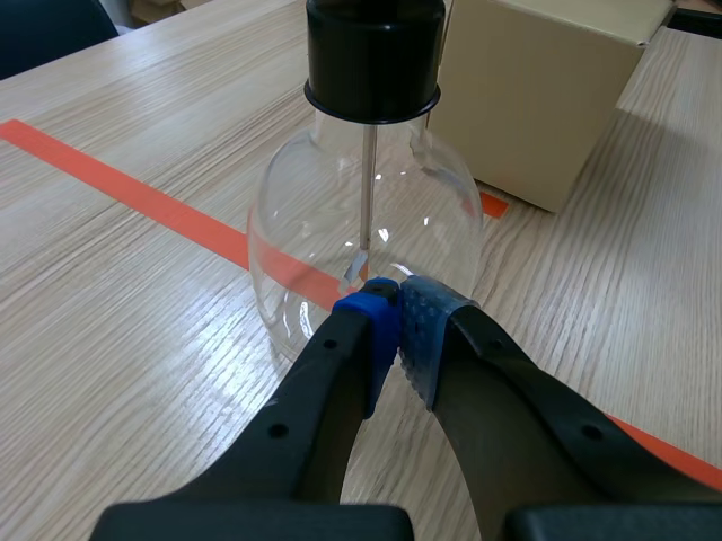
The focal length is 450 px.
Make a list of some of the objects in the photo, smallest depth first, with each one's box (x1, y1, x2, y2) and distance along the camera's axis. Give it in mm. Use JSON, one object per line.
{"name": "clear glass jar", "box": [247, 112, 482, 360], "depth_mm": 133}
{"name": "beige cardboard box", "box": [430, 0, 673, 212], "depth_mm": 232}
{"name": "orange tape strip", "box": [0, 121, 722, 490], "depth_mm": 242}

